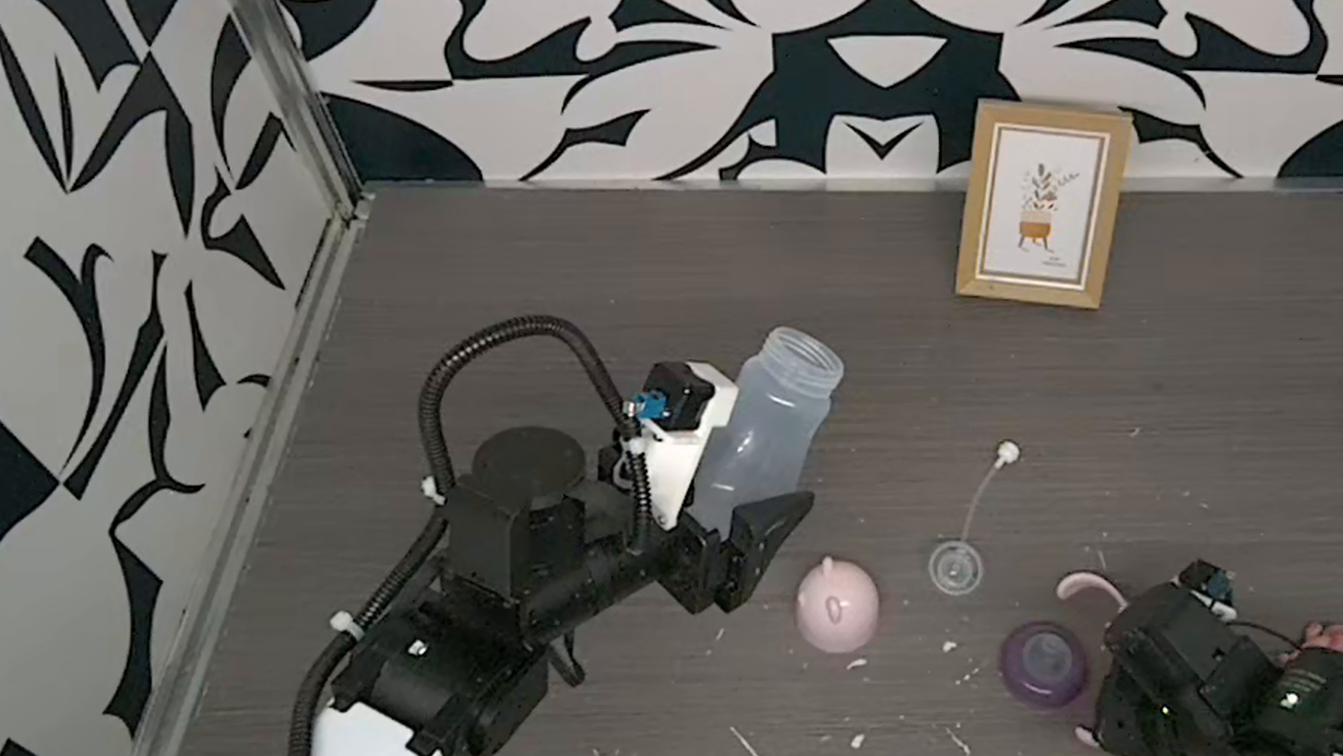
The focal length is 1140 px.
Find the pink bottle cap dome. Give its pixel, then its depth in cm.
(837, 604), 88.2 cm
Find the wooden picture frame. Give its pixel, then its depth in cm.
(1046, 182), 109.1 cm
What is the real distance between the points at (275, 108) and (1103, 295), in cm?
84.6
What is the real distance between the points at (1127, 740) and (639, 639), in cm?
38.4
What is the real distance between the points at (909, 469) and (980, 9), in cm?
45.3
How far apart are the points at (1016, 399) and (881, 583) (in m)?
0.245
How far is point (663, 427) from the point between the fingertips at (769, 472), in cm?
13.7
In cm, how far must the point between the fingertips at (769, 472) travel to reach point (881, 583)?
22.6
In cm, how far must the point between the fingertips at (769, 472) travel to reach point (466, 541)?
23.2
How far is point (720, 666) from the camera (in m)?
0.909
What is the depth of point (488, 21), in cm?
110.8
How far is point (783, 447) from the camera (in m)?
0.701
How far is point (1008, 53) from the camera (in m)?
1.161
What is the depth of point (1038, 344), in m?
1.093
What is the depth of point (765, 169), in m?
1.255
